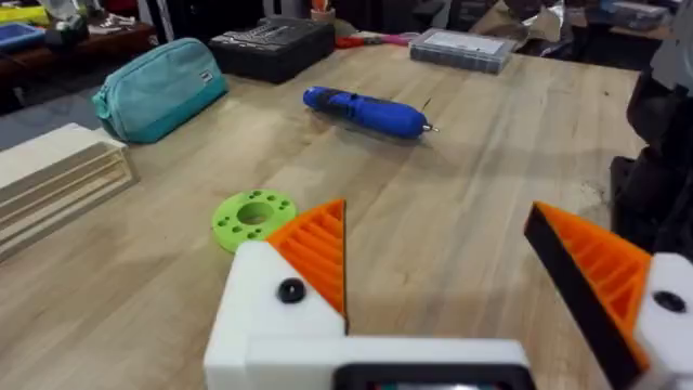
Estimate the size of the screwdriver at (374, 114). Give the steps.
Real size ≈ 21.4 cm
Opposite edges: (303, 98), (436, 128)
Size in pixels = √((436 - 303)² + (128 - 98)²) = 136 px
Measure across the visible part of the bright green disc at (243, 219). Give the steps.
Real size ≈ 8.5 cm
Opposite edges: (215, 234), (287, 198)
Size in pixels = √((287 - 215)² + (234 - 198)²) = 80 px
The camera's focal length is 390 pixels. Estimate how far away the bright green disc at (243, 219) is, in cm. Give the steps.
Depth = focal length × real size / size in pixels = 390 × 8.5 / 80 = 41.4 cm
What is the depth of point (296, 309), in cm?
13.7
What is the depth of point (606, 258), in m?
0.144
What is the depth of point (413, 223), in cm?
43.3
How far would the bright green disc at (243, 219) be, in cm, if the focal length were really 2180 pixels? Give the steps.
Depth = focal length × real size / size in pixels = 2180 × 8.5 / 80 = 231.6 cm
